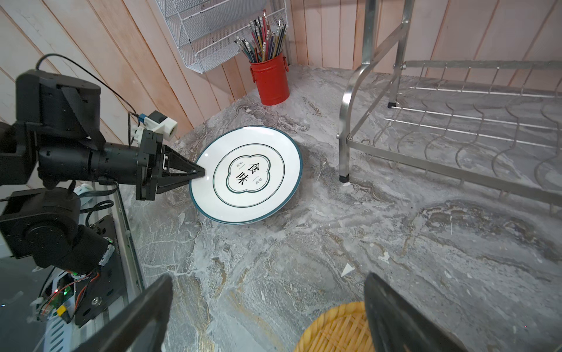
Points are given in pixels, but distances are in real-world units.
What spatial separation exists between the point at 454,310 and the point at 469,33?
0.506m

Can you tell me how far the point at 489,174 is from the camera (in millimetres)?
281

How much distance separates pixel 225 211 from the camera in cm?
32.2

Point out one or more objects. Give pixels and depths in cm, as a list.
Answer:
- steel dish rack (456,122): 36.0 cm
- yellow woven plate (334,332): 19.7 cm

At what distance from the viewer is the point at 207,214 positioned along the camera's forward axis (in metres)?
0.315

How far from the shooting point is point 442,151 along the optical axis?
32.5cm

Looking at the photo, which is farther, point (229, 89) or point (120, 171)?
point (229, 89)

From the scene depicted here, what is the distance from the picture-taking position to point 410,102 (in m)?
0.430

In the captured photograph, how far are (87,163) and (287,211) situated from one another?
0.953ft

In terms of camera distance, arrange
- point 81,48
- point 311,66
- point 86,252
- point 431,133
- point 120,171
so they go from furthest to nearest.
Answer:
1. point 311,66
2. point 81,48
3. point 431,133
4. point 86,252
5. point 120,171

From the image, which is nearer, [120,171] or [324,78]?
[120,171]

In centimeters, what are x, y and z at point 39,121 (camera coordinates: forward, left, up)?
(22.6, 26.2, 5.6)

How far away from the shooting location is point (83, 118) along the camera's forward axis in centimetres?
24.1

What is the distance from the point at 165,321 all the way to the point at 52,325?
0.389m

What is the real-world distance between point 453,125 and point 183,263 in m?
0.520

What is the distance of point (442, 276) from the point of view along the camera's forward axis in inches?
8.60

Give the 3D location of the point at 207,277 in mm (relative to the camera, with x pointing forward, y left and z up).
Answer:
(286, 87, -143)

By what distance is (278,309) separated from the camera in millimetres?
238
